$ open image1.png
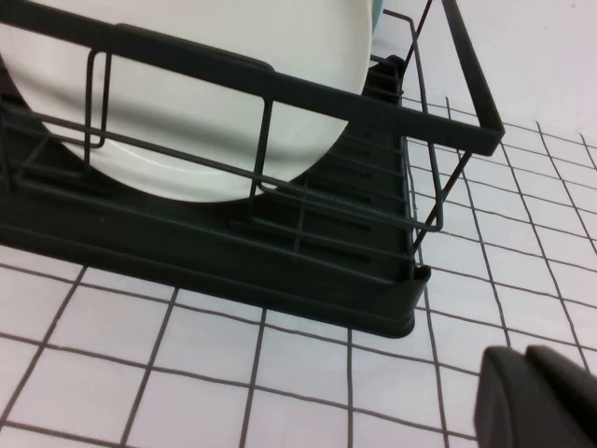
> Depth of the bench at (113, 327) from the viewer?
About 0.301m.
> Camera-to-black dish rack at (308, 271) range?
About 0.341m.
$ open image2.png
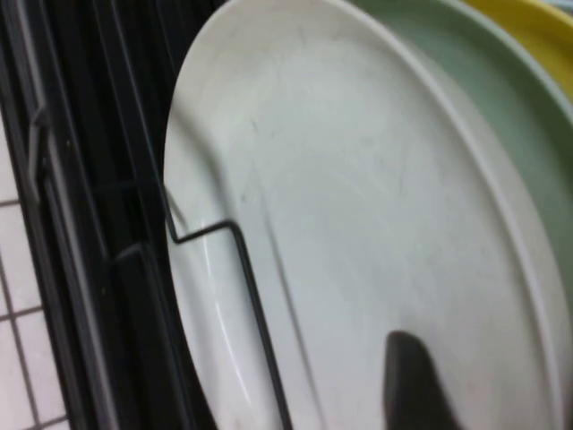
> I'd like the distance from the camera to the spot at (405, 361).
About 0.097m.
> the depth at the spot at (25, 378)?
About 0.261m.
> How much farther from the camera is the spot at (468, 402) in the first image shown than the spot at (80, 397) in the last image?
0.065m.
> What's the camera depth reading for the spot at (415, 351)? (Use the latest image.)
About 0.101m.
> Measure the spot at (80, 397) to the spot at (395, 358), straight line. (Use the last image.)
About 0.206m.
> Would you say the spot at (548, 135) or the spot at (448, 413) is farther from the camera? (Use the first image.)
The spot at (548, 135).
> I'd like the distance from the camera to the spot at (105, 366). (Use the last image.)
About 0.258m.
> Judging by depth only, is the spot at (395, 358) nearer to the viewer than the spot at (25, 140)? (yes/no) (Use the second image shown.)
Yes.
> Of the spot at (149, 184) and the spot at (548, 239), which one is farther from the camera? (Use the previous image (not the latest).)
The spot at (548, 239).
